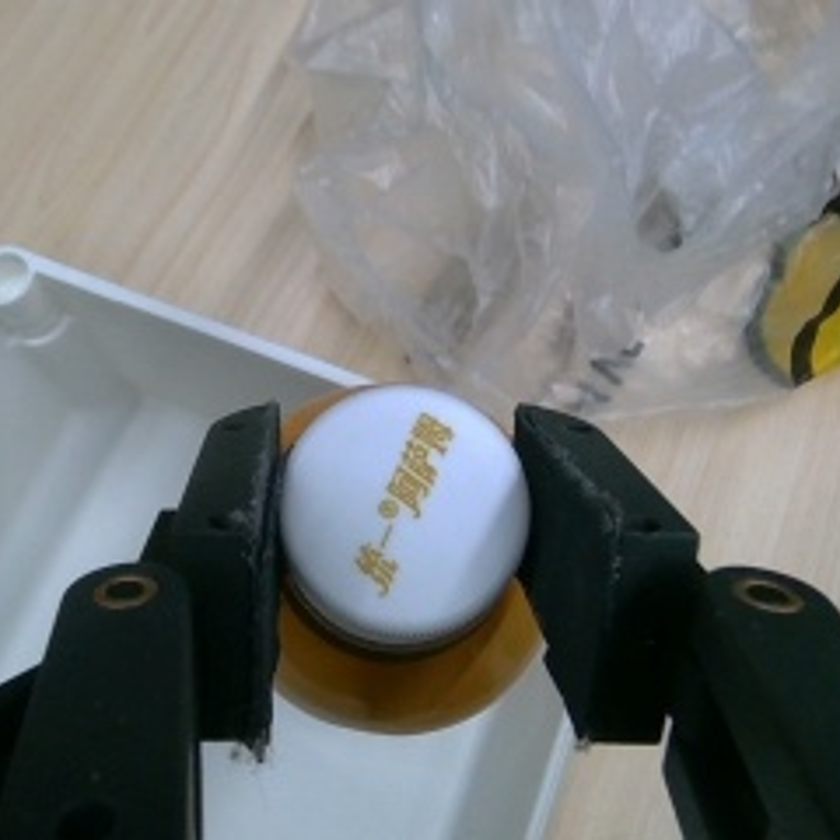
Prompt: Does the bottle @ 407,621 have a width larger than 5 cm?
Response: No

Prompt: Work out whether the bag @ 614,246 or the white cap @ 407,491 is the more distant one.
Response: bag

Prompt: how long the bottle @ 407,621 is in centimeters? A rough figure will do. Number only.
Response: 5

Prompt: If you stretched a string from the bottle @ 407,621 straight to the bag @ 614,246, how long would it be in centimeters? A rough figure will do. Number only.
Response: 17

